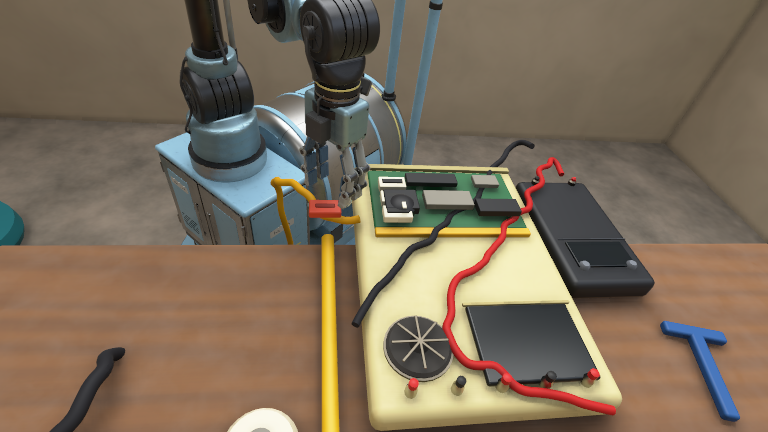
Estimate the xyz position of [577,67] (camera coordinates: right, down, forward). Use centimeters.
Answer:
(107.8, -82.8, 232.4)

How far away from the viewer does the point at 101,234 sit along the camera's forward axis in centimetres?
169.1

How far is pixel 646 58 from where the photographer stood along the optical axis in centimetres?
233.1

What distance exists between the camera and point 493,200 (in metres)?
0.768

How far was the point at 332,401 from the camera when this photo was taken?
530mm

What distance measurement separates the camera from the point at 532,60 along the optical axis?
226.7 cm

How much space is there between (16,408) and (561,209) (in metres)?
0.893

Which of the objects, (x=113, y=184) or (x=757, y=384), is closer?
(x=757, y=384)

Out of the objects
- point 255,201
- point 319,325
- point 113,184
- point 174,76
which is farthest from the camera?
point 174,76

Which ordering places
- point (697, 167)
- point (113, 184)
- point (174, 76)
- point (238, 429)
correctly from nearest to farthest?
point (238, 429), point (113, 184), point (174, 76), point (697, 167)

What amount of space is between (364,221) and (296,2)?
35.6cm

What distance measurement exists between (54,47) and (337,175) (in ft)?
5.614

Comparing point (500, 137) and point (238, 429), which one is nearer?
point (238, 429)

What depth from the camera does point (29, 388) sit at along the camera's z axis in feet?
1.706

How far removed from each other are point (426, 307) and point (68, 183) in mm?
1968

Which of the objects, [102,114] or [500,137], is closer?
[102,114]

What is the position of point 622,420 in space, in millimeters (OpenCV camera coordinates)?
(330, 283, 577)

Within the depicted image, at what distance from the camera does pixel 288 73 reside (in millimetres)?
2171

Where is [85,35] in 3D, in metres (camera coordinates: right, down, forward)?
(-1.389, -0.840, 1.942)

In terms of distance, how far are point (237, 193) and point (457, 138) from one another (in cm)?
172.2

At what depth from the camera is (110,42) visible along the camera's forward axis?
1974 mm

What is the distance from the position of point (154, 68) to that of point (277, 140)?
4.299 feet

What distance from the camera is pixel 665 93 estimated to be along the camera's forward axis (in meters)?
2.506
